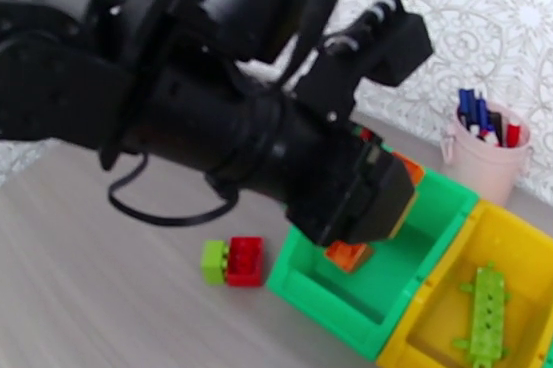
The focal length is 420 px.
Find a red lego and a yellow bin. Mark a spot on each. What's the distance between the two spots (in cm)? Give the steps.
Red lego: pixel (243, 270), depth ≈ 40.0 cm
Yellow bin: pixel (535, 264), depth ≈ 32.2 cm
Gap across the image ≈ 28.1 cm
Depth gap = 40.0 − 32.2 = 7.8 cm
Total distance = √(gap across the image² + depth gap²) = √(28.1² + 7.8²) = 29.2 cm
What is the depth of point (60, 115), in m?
0.144
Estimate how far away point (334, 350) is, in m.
0.349
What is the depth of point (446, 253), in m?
0.312
